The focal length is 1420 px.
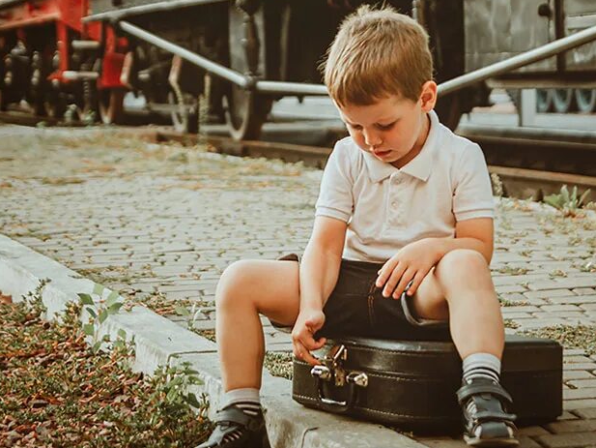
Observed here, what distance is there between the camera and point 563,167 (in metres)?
11.0

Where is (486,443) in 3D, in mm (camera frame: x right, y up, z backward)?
(416, -484, -3147)

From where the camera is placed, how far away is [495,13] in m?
9.56

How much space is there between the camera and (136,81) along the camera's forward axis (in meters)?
17.6

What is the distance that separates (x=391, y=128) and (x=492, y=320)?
52cm

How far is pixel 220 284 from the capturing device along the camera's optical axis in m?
3.57

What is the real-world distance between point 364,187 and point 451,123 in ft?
25.3

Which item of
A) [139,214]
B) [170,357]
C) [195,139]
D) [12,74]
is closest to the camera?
[170,357]

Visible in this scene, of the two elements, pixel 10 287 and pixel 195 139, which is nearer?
pixel 10 287

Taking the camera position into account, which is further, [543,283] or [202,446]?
[543,283]

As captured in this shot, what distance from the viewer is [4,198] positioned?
31.6 ft

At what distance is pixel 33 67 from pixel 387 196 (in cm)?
1989

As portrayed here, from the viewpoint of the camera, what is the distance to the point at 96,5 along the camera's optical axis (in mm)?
18159

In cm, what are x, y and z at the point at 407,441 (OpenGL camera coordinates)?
(25, -49, -323)

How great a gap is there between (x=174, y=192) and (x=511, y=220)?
9.44 feet

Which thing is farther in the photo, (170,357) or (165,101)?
(165,101)

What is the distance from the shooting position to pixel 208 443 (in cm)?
346

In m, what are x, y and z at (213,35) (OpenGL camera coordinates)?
(-0.89, 1.99, -15.02)

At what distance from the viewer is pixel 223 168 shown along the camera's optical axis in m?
11.7

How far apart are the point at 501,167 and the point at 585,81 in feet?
5.05

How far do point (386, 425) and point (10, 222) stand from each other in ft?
17.0

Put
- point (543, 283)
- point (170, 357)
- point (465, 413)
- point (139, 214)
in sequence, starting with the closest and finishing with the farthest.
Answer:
1. point (465, 413)
2. point (170, 357)
3. point (543, 283)
4. point (139, 214)

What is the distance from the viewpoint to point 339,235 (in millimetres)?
3553
